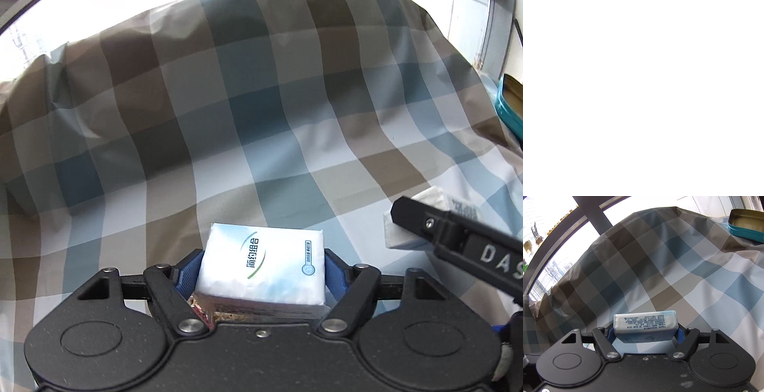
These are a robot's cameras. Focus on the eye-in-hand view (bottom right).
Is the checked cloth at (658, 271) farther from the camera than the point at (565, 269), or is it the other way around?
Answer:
The point at (565, 269).
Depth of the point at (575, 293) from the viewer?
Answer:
Approx. 32.0 centimeters.
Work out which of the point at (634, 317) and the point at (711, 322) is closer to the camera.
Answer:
The point at (634, 317).
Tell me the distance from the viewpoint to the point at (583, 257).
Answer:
Approx. 30.9 centimeters.
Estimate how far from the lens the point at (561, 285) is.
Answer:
Approx. 31.6 centimeters.
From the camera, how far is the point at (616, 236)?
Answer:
Approx. 30.6 centimeters.
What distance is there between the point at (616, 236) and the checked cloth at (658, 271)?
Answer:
Approx. 17.2 centimeters.
